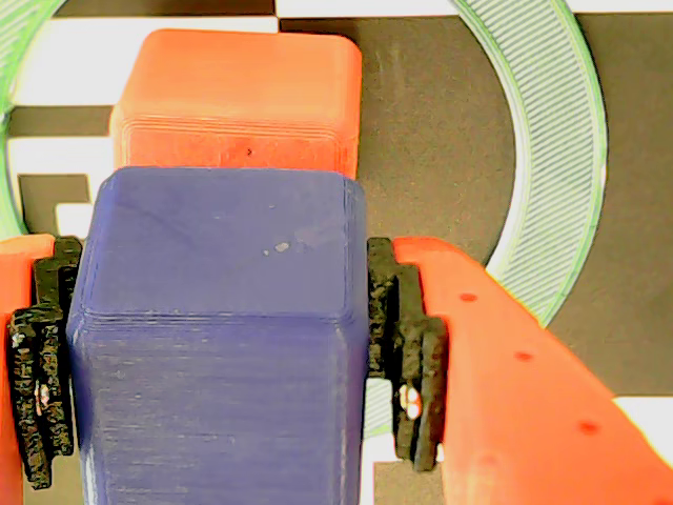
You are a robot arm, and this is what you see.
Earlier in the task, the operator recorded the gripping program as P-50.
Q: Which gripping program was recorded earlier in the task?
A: Program P-50.
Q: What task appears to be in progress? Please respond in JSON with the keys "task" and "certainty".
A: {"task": "gripping a block in order to move or place it", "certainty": "moderate"}
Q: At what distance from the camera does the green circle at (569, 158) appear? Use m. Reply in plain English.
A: About 0.192 meters from the camera.
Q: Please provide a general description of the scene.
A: A gripper with orange fingers and black textured pads is positioned around a blue block with rounded edges. An orange block is directly beyond it, and a pale green ring lies on a surface with a black and white pattern.
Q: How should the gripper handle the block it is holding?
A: It should keep a firm, even grip on the two opposite sides and move slowly so that the block does not slip or knock into anything nearby.
